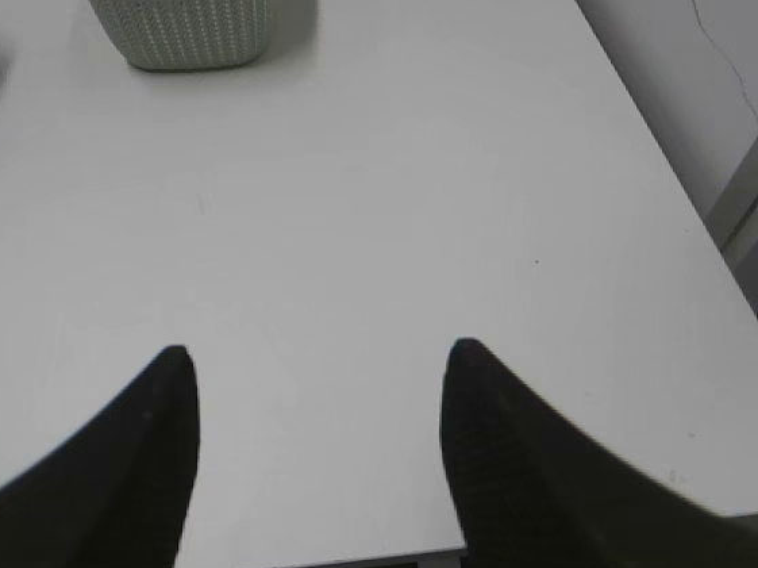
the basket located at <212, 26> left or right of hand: left
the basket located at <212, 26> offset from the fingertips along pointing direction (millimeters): 419
